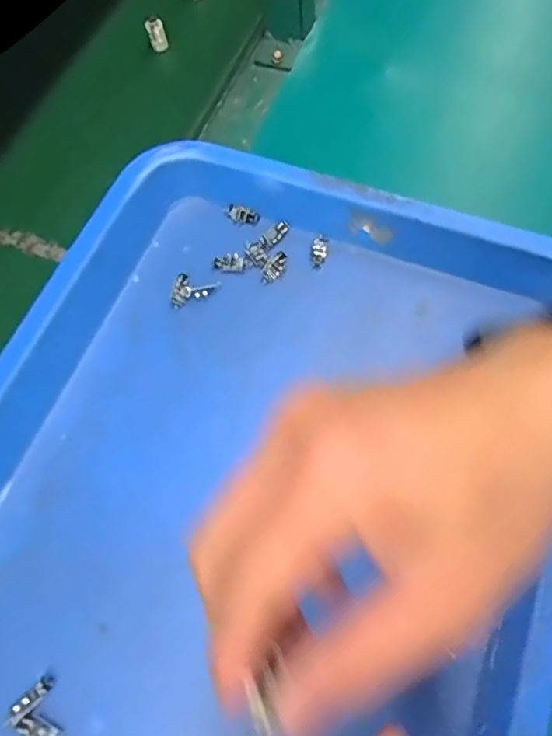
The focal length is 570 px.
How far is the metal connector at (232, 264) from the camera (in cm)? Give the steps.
Edges: (212, 263), (247, 263)
Actual span ≈ 2.4 cm
Apparent span = 247 − 212 = 35 px
Depth = focal length × actual span ÷ apparent span = 570 × 2.4 ÷ 35 = 39.1 cm
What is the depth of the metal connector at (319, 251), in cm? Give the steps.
Edges: (321, 234), (317, 269)
Actual span ≈ 2.5 cm
Apparent span = √((321 − 317)² + (269 − 234)²) = 35 px
Depth = focal length × actual span ÷ apparent span = 570 × 2.5 ÷ 35 = 40.7 cm
